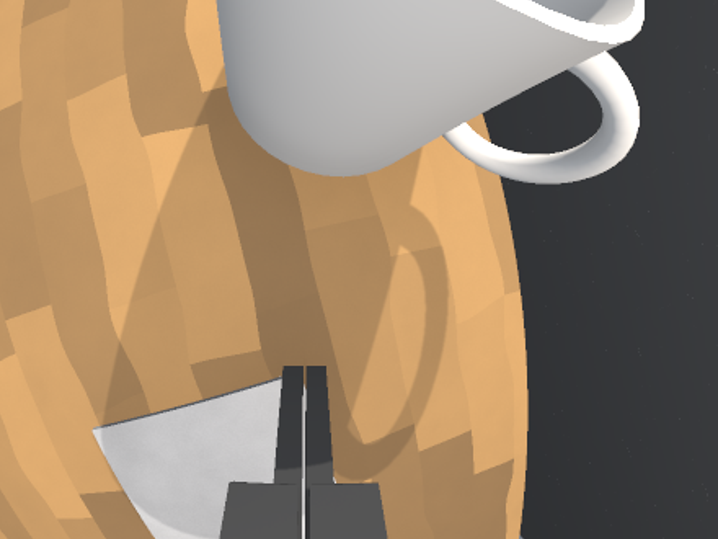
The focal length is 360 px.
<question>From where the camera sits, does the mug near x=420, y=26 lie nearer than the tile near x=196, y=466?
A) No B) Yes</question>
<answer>B</answer>
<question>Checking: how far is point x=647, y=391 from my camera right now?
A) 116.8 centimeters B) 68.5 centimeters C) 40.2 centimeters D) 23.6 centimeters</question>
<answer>C</answer>
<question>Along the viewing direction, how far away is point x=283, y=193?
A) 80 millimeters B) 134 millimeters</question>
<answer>B</answer>
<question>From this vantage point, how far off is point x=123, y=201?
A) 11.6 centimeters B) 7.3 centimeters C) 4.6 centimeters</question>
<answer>A</answer>
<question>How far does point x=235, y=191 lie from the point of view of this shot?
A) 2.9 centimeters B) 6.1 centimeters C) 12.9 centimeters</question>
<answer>C</answer>
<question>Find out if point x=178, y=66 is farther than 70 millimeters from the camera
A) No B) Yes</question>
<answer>B</answer>
